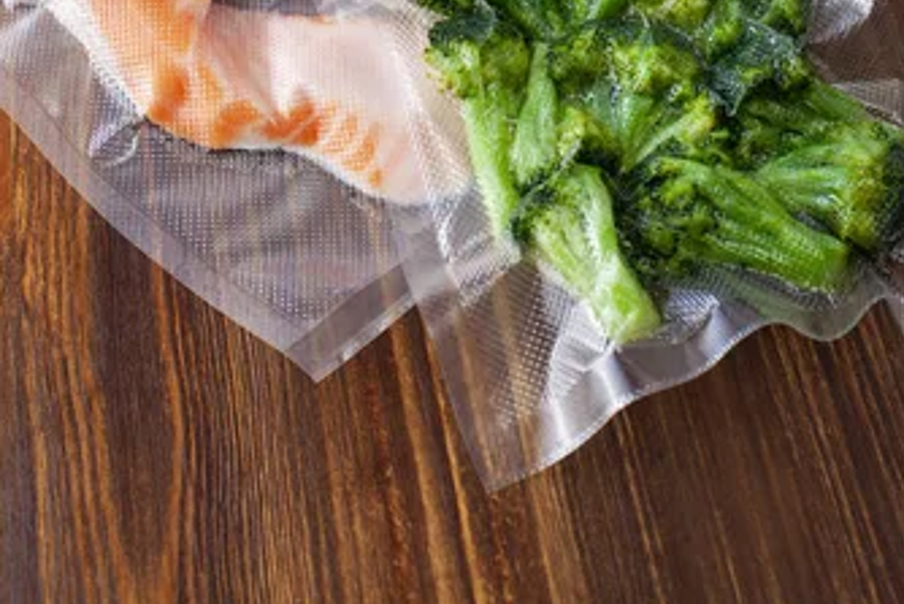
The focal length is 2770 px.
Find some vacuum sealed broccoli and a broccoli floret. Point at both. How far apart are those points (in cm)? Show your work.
Vacuum sealed broccoli: pixel (637, 39), depth ≈ 67.1 cm
Broccoli floret: pixel (724, 228), depth ≈ 65.6 cm
Offset across the image ≈ 4.9 cm
Depth offset = 67.1 - 65.6 = 1.5 cm
Total distance = √(offset across the image² + depth offset²) = √(4.9² + 1.5²) = 5.1 cm
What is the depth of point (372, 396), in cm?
68.0
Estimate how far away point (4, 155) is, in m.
0.73
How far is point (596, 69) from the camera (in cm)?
67.3
